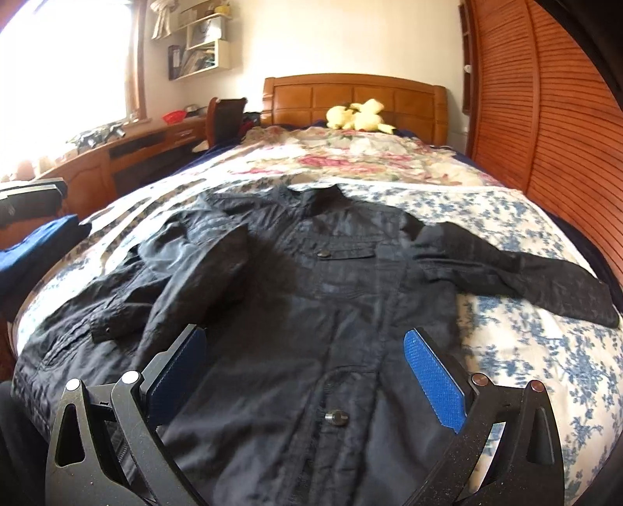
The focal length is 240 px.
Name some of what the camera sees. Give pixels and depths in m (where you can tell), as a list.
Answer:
- bed [525,350]
- wardrobe [545,116]
- jacket [311,295]: 0.281 m

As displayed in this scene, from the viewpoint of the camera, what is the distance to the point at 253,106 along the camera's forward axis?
1.74 metres

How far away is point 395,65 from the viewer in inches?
50.78

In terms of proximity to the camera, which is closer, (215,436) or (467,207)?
(215,436)

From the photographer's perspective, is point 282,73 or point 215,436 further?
point 282,73

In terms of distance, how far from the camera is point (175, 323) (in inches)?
7.51

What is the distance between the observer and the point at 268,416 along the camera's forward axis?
15.0 centimetres

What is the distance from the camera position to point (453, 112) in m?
1.36

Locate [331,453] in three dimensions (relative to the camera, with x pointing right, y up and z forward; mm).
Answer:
(19, -138, 127)

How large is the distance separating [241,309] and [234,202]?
0.32 m

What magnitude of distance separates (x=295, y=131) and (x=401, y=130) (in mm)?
705

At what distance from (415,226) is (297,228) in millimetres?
212

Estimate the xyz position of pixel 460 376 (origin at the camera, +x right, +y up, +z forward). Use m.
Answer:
(0.055, -0.042, 0.063)

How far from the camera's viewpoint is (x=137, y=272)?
32.0 centimetres

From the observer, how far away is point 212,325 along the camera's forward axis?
0.23 m

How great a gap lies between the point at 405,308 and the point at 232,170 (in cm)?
82.3

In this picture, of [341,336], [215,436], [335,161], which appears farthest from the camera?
[335,161]

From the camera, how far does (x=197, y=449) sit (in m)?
0.12
